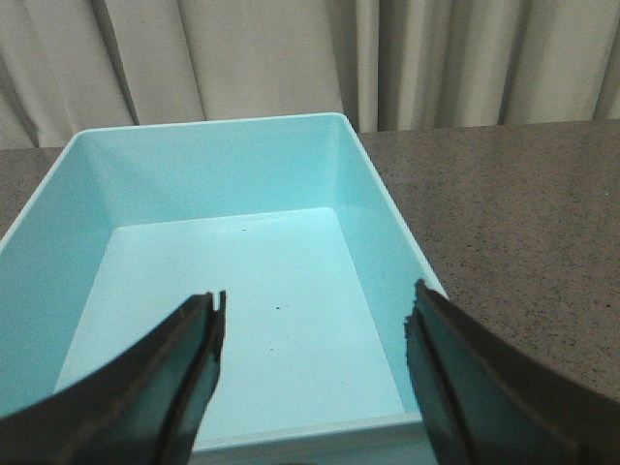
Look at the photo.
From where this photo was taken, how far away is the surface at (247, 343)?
34.0 cm
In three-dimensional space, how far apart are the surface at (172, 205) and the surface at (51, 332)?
17.3 cm
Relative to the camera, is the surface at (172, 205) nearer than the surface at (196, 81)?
yes
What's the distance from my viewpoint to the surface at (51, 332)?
31.9 cm
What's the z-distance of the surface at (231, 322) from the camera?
35.9 cm
